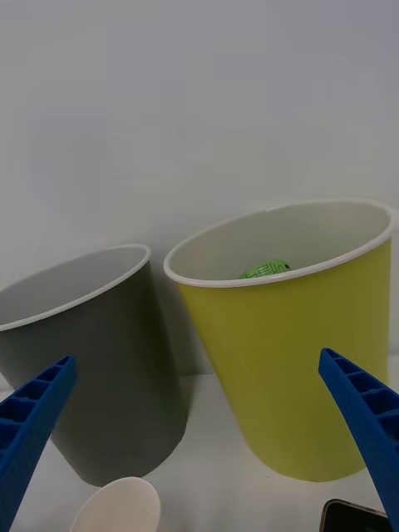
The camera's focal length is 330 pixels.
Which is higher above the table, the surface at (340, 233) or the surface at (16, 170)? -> the surface at (16, 170)
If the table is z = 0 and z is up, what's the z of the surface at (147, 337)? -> 15.2 cm
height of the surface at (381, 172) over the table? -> 24.6 cm
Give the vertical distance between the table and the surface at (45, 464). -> 0.0 cm
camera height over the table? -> 31.6 cm
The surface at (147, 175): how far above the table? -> 30.9 cm
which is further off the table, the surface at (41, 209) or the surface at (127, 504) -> the surface at (41, 209)
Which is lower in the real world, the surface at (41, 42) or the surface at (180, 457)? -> the surface at (180, 457)
